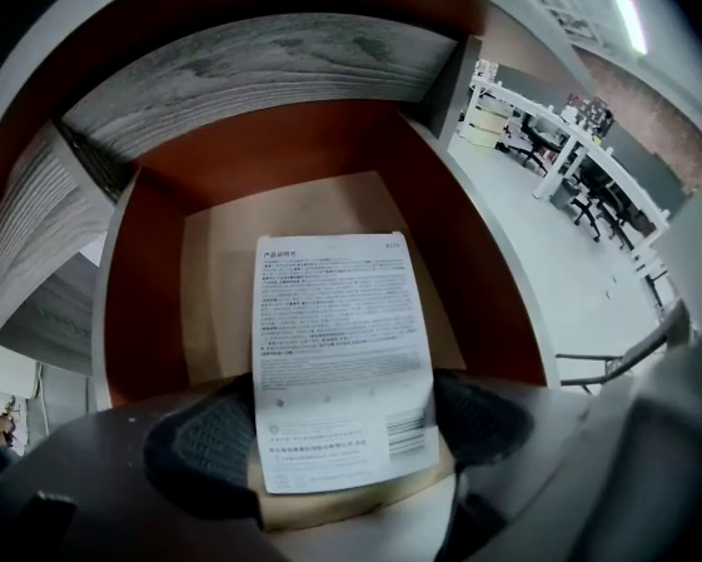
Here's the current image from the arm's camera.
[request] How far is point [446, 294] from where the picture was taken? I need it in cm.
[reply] 12.1 cm, roughly.
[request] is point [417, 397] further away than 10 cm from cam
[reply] No
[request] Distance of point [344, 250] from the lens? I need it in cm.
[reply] I'd say 8.6 cm.
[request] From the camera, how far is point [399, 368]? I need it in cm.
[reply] Point [399, 368] sits about 7.2 cm away.
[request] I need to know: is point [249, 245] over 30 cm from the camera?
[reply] No
